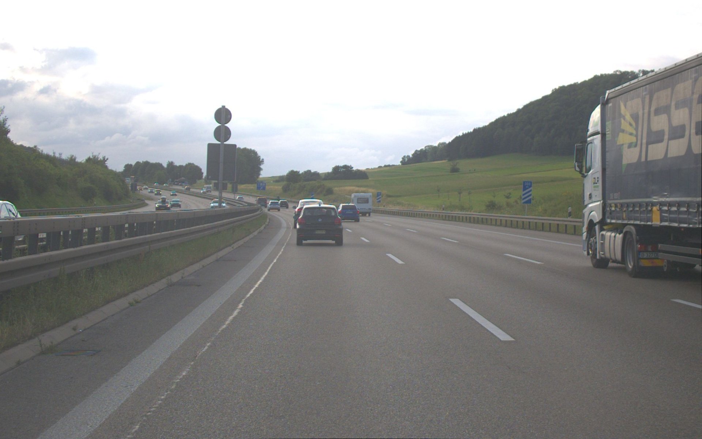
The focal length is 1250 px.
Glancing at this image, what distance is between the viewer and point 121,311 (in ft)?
54.8

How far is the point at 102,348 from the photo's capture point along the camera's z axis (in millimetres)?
13090

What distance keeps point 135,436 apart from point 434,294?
42.8 feet

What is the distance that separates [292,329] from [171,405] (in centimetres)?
558

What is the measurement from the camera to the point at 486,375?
444 inches

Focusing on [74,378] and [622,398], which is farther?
[74,378]

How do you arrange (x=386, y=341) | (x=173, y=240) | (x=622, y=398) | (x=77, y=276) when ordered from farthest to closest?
(x=173, y=240)
(x=77, y=276)
(x=386, y=341)
(x=622, y=398)

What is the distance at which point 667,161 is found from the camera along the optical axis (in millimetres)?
23599

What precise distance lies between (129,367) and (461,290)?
1134 centimetres

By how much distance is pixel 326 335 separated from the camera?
14.6m

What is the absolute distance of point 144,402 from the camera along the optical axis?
963 cm

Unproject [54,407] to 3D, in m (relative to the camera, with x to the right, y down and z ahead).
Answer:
(-2.17, 1.41, 9.23)

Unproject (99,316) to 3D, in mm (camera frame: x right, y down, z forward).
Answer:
(-3109, 1258, 15620)

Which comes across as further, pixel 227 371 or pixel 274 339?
pixel 274 339

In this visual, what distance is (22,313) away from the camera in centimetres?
1400

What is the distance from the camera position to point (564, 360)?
40.8 ft

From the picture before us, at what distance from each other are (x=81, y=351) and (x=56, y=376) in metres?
1.93

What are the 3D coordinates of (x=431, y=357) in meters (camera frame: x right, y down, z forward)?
(0.83, 1.41, 12.51)

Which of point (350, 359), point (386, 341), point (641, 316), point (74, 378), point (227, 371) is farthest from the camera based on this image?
point (641, 316)

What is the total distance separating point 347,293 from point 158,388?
1099 centimetres

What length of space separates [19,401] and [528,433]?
3.89 meters

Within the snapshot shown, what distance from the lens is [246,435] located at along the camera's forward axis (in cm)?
830
